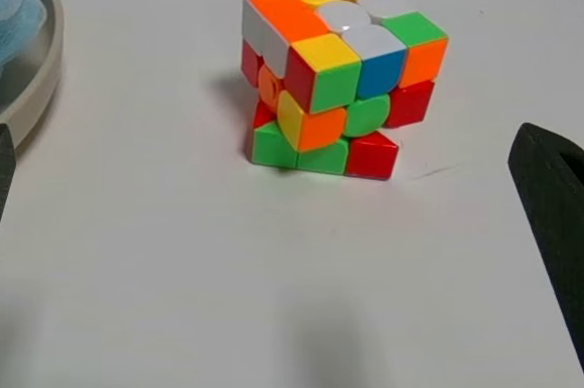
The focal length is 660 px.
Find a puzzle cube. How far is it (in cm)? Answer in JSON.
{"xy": [343, 46], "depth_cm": 23.2}
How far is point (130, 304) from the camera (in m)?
0.218
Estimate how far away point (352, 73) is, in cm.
22.9
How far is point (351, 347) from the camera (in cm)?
20.9
